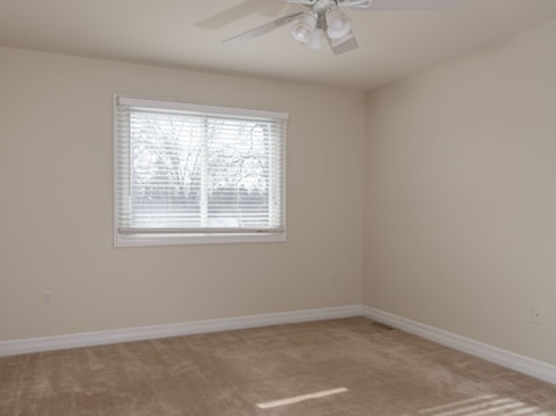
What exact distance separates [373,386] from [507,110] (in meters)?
2.23

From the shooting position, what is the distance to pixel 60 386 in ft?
8.64

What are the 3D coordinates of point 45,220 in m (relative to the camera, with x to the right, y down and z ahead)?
(-1.90, 0.10, 3.32)

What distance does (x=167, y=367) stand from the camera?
9.90 feet

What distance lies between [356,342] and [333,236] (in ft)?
3.99

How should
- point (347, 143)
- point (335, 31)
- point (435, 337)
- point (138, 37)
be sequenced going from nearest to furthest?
point (335, 31) < point (138, 37) < point (435, 337) < point (347, 143)

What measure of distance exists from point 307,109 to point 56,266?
2.81 meters

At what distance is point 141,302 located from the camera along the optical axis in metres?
3.65

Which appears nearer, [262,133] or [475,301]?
[475,301]

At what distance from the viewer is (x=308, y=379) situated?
291cm

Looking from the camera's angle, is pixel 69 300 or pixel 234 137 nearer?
pixel 69 300

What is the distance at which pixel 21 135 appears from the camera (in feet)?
10.6

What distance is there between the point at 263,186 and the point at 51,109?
2016 millimetres

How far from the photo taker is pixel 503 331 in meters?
3.31

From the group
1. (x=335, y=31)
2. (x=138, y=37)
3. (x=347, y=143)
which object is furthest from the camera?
(x=347, y=143)

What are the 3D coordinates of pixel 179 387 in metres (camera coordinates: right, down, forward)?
(-0.64, 1.18, 2.70)

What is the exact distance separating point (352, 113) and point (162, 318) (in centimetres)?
289

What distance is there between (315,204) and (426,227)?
43.5 inches

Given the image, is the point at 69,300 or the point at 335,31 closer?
the point at 335,31

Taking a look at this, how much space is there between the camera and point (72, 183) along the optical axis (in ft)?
11.2

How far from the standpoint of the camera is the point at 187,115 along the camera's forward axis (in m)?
3.87

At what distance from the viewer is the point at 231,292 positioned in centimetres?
405

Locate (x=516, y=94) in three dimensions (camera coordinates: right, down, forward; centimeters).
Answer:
(172, -82, 324)
